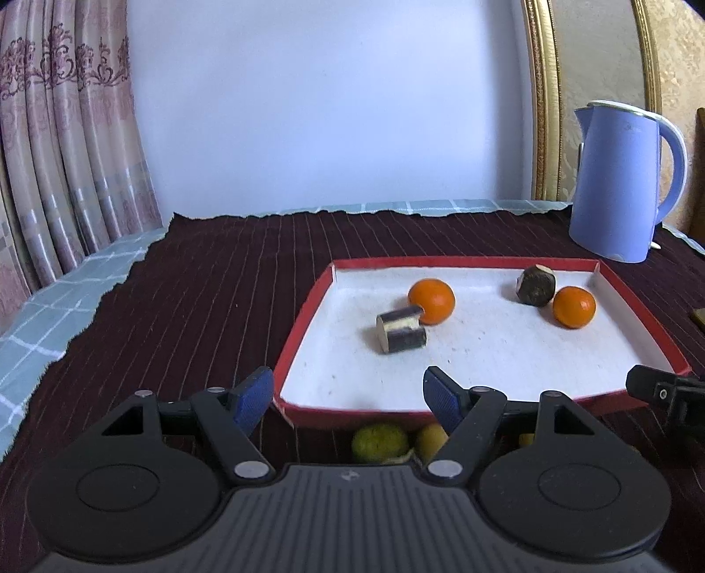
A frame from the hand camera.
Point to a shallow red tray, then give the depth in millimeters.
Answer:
(x=352, y=367), 257 millimetres
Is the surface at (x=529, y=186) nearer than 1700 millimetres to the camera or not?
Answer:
Yes.
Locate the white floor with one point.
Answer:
White floor not found.
